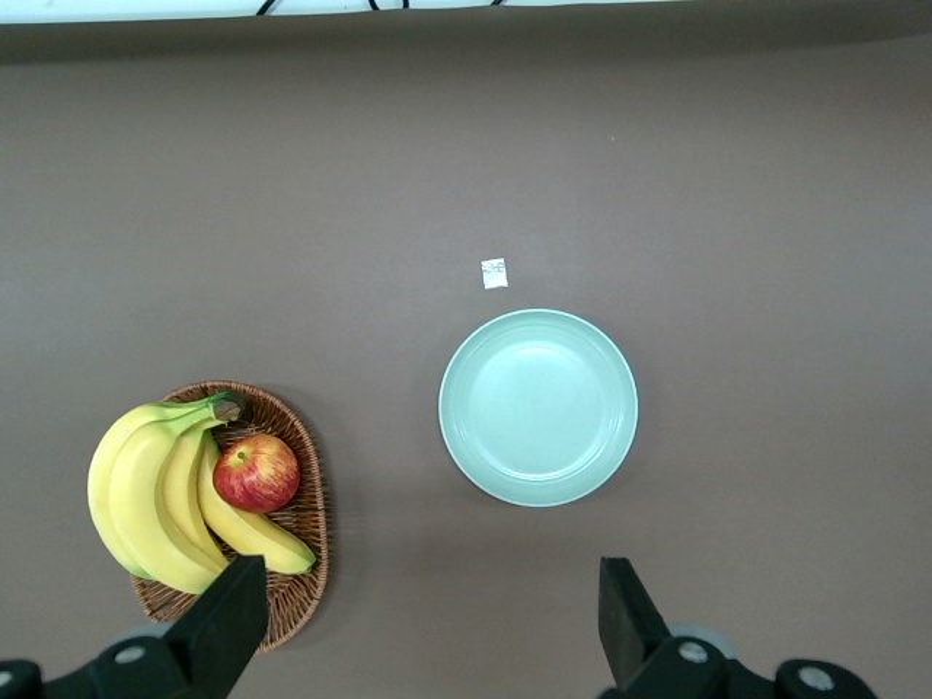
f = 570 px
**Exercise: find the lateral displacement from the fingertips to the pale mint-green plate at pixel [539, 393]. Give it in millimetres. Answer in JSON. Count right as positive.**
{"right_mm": 80}

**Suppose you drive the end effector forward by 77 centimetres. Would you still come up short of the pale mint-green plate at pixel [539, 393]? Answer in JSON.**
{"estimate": false}

